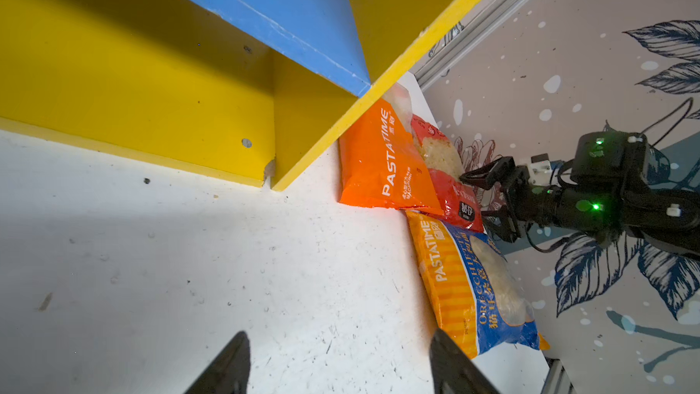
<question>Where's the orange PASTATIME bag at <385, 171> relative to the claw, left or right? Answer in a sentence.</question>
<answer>To reach the orange PASTATIME bag at <385, 171>, the hand has to go right.</answer>
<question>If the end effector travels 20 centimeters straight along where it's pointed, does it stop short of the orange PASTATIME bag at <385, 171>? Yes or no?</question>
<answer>yes</answer>
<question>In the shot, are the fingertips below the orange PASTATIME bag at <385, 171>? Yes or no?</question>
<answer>Yes.</answer>
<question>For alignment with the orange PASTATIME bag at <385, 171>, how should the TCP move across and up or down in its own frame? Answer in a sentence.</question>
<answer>To center the orange PASTATIME bag at <385, 171> on the tool axis, the gripper moves 6.6 centimeters right and 4.5 centimeters down.</answer>
